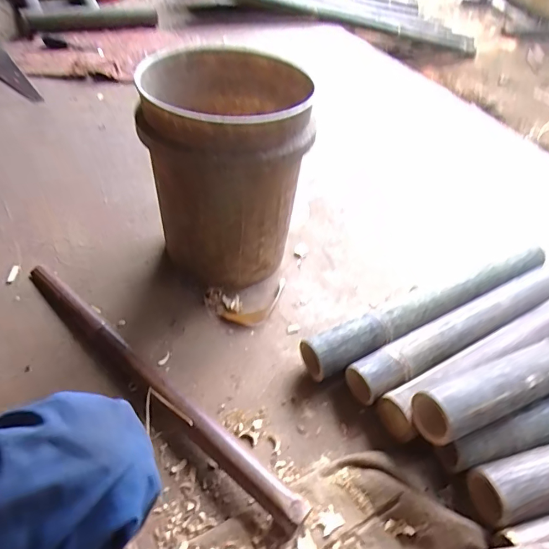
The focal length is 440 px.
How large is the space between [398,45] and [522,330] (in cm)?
196.2

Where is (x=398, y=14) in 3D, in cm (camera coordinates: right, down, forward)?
(64.4, -134.6, 225.7)

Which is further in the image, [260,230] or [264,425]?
[260,230]

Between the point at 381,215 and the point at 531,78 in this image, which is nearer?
the point at 381,215

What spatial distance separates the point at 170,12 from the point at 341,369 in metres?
1.54

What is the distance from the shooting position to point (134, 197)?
3.582 ft

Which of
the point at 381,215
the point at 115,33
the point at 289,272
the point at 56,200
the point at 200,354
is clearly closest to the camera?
the point at 200,354

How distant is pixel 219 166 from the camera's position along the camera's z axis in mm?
700

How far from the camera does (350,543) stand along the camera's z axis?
596 millimetres

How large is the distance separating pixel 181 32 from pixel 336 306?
4.189ft

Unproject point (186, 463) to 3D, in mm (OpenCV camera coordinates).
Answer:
(-130, 281, 647)

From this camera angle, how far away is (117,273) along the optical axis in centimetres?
88.8

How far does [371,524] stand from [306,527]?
92mm

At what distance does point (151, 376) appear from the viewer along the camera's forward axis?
710 mm

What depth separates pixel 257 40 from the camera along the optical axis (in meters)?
1.68

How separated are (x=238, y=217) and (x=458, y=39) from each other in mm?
2160

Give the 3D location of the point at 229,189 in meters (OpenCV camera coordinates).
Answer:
(-0.076, -0.143, 0.732)

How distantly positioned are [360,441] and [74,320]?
0.54 meters

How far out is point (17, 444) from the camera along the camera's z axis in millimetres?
348

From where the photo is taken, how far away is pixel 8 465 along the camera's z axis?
33.6 centimetres

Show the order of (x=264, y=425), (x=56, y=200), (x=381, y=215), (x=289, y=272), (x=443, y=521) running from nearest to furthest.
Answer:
(x=443, y=521), (x=264, y=425), (x=289, y=272), (x=381, y=215), (x=56, y=200)

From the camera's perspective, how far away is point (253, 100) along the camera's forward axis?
0.86 m

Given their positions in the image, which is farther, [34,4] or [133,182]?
[34,4]
